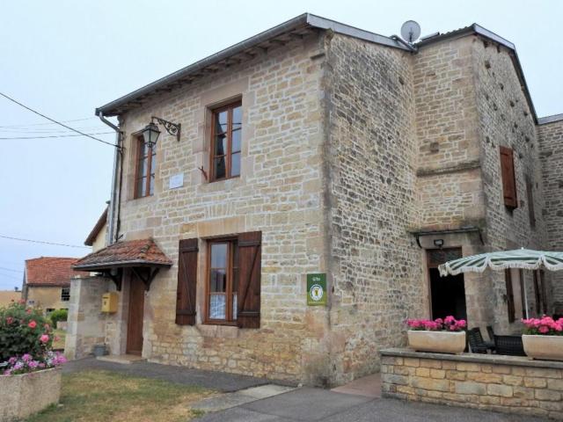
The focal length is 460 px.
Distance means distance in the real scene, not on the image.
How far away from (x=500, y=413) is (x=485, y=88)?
24.5 feet

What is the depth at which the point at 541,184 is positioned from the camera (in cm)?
1438

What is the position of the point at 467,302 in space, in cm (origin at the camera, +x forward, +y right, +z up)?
(867, 353, -174)

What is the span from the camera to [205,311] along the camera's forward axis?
27.5 ft

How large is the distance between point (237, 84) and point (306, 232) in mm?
3344

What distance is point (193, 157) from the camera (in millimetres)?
9141

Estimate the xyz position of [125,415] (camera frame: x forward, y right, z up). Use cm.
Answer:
(525, -179, -235)

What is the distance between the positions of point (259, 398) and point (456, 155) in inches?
249

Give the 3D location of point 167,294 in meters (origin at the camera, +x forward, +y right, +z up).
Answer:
(9.02, -2.24, -1.66)

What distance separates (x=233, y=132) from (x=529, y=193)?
8738 mm

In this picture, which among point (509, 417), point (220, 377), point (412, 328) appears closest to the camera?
point (509, 417)

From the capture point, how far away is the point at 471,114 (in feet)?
30.8

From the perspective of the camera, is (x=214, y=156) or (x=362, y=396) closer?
(x=362, y=396)

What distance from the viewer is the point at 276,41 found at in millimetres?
7895

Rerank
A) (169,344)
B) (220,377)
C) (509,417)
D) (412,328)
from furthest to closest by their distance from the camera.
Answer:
(169,344), (220,377), (412,328), (509,417)

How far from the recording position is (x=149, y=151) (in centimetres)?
1051

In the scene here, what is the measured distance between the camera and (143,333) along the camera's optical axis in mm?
9328

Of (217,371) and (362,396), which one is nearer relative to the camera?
(362,396)

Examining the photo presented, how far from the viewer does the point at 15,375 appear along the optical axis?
514 cm

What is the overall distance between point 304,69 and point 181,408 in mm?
5452

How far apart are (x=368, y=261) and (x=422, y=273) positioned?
2245 mm

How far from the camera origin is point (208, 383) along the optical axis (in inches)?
273

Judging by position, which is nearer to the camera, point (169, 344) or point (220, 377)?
point (220, 377)
